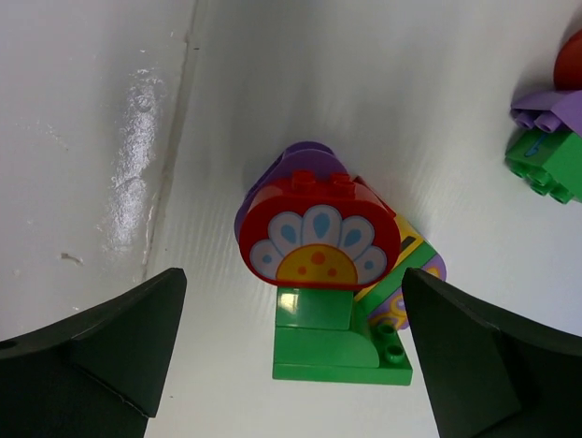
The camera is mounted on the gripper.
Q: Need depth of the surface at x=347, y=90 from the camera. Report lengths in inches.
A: It's 7.1 inches away.
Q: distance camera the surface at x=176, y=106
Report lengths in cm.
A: Approximately 18.2 centimetres.
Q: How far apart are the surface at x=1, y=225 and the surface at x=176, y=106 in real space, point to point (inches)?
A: The distance is about 4.6 inches.
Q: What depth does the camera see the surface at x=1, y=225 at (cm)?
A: It's 20.0 centimetres away.
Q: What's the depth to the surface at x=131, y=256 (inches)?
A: 8.1 inches from the camera.
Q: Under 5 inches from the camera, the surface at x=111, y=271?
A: No.
